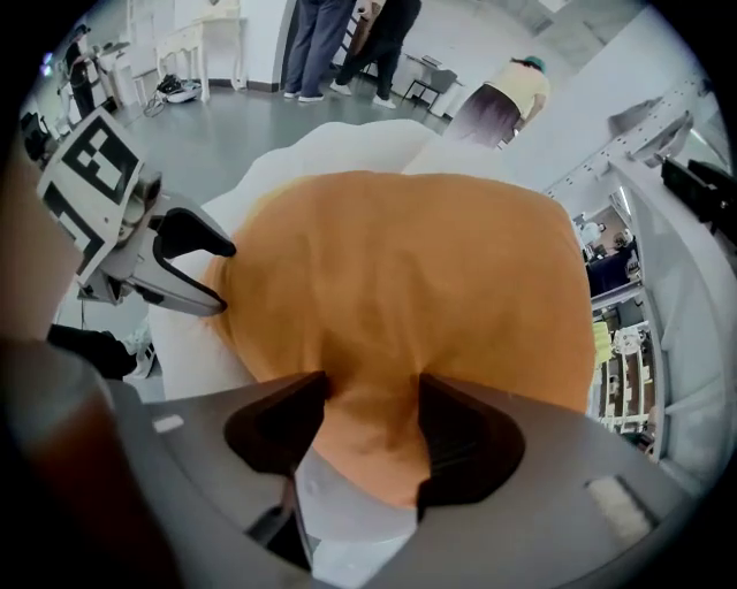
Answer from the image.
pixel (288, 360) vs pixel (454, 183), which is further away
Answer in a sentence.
Checking pixel (288, 360) against pixel (454, 183), the farther from the camera turns out to be pixel (454, 183).
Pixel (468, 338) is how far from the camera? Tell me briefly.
In camera coordinates, pixel (468, 338) has a depth of 0.096 metres.
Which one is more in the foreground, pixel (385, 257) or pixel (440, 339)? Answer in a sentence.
Measured from the camera, the closer of pixel (385, 257) and pixel (440, 339) is pixel (440, 339).
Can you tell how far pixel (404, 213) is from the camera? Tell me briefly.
From the lens, pixel (404, 213) is about 0.128 metres away.
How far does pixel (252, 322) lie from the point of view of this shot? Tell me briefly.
The camera depth at pixel (252, 322) is 0.137 metres.
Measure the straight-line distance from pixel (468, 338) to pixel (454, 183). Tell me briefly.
As the crow flies, pixel (468, 338) to pixel (454, 183) is 0.132 metres.
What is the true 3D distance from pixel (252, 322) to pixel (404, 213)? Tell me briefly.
The 3D distance between pixel (252, 322) and pixel (404, 213) comes to 0.160 metres.
